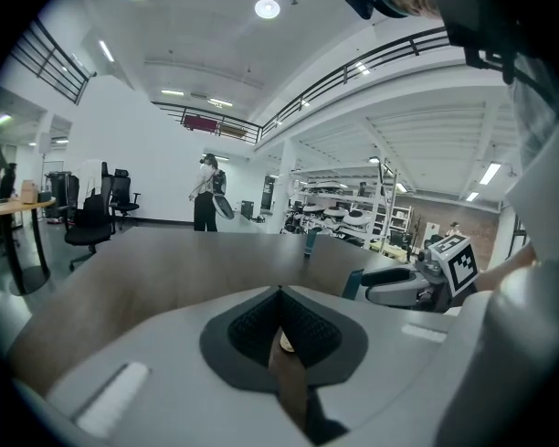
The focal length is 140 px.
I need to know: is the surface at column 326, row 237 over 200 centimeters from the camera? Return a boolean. false
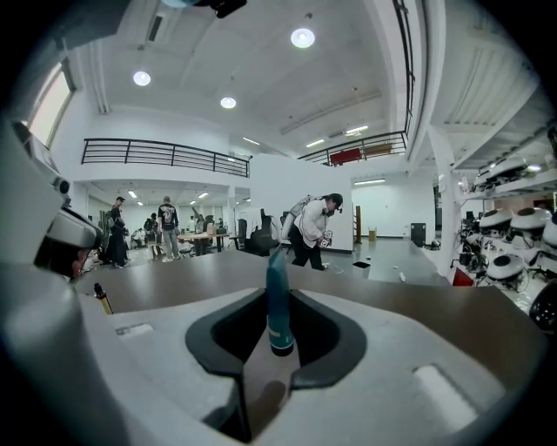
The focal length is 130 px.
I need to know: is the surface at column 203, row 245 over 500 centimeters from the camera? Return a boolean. false
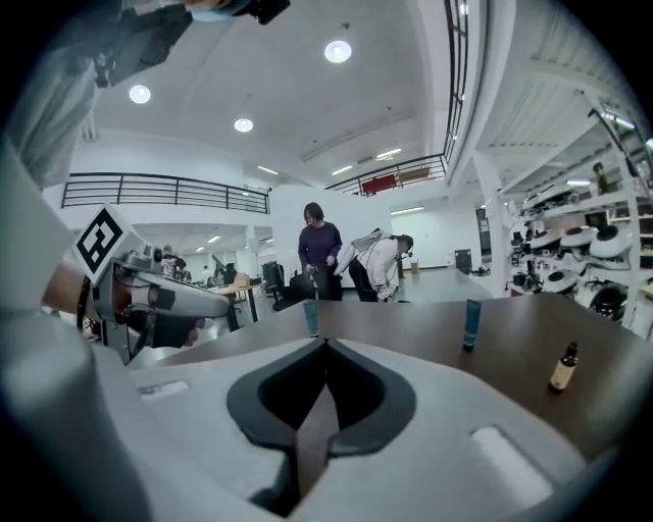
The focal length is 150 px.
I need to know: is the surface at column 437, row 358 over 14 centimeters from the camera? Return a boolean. true
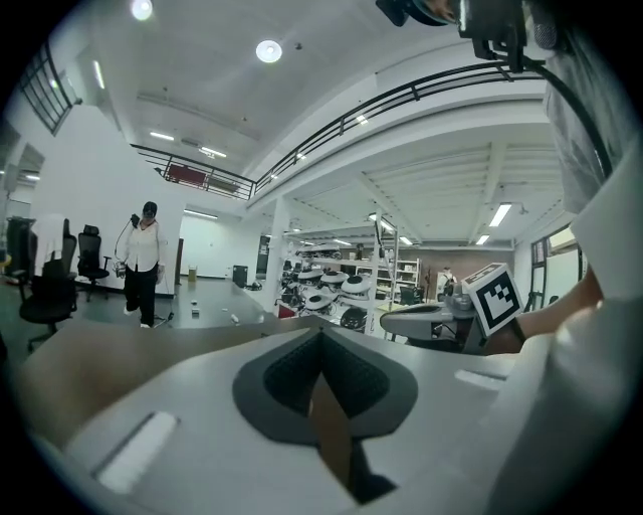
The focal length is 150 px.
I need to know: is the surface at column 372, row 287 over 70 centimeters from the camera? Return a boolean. true
